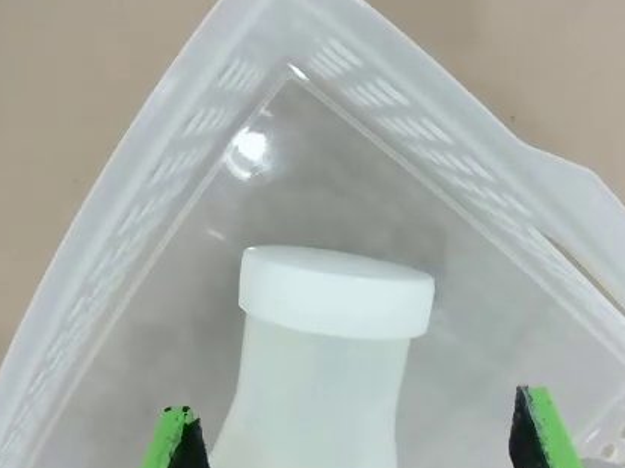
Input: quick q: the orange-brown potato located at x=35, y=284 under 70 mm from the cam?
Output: This photo doesn't show any orange-brown potato.
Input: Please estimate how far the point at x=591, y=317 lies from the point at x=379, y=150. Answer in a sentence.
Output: The point at x=591, y=317 and the point at x=379, y=150 are 101 mm apart.
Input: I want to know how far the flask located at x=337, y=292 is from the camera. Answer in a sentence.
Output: The distance between the lens and the flask located at x=337, y=292 is 121 mm.
